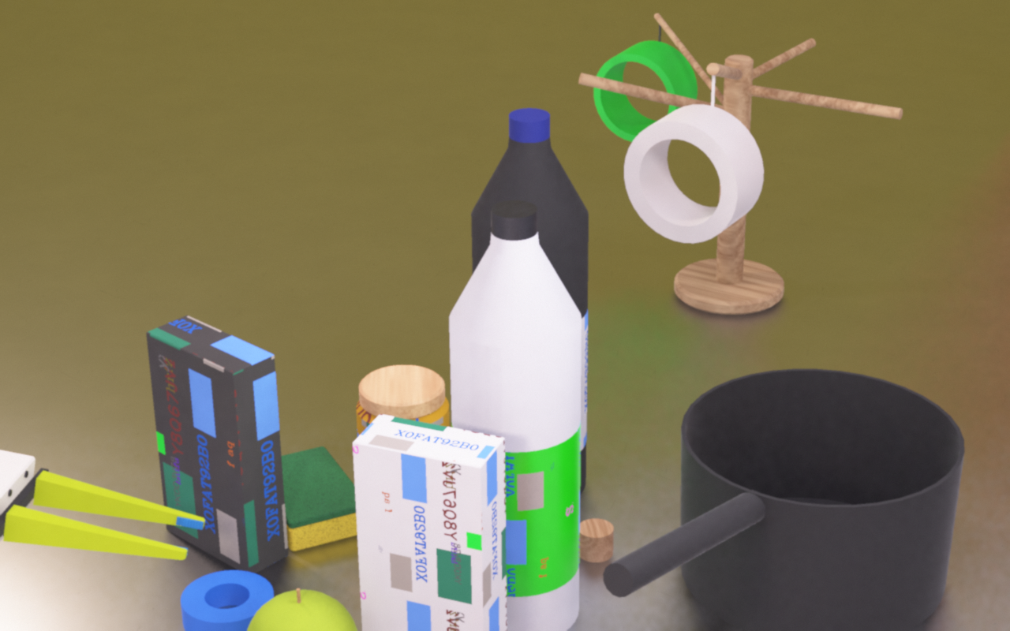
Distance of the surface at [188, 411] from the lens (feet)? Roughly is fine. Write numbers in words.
Five feet
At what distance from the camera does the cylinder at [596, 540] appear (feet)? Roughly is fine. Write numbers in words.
Five feet
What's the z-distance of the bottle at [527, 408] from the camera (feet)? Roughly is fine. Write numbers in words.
Four feet
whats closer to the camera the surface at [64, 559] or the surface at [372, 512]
The surface at [372, 512]
